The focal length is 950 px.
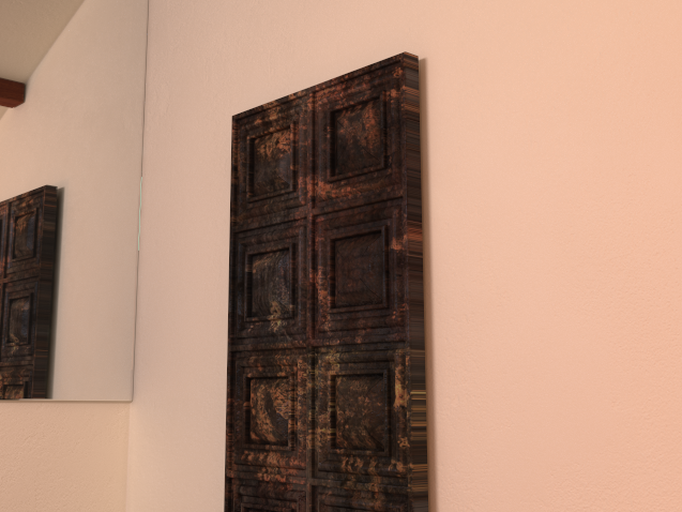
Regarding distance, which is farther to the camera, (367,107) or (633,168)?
(367,107)

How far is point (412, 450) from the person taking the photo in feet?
6.48

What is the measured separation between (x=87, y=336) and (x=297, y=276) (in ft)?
2.75

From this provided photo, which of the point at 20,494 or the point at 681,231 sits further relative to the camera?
the point at 20,494

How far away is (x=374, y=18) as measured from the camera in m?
2.33

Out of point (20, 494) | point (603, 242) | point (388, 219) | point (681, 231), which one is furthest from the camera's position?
point (20, 494)

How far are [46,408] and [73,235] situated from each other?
20.4 inches

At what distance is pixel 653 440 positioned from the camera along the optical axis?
1.66 m

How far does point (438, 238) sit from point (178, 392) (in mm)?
1037

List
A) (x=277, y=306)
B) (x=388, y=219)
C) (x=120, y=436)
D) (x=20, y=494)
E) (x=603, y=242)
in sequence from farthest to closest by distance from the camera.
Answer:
(x=120, y=436) → (x=20, y=494) → (x=277, y=306) → (x=388, y=219) → (x=603, y=242)

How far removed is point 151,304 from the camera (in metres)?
2.88

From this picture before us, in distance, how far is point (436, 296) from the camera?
2.06m

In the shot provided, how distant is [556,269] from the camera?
6.05 feet

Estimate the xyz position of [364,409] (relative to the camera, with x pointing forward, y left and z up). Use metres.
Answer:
(2.08, -0.05, -0.33)

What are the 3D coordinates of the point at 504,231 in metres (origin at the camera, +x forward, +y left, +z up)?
(1.95, -0.33, 0.05)

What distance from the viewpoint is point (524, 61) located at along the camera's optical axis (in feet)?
6.48

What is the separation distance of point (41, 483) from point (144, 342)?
51 cm

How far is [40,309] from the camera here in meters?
2.72

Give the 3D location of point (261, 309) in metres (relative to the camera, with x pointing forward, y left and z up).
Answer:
(2.39, 0.20, -0.13)

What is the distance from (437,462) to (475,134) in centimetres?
70

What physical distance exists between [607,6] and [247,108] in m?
1.12

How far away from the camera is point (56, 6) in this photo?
2.91m

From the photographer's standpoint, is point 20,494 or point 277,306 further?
point 20,494
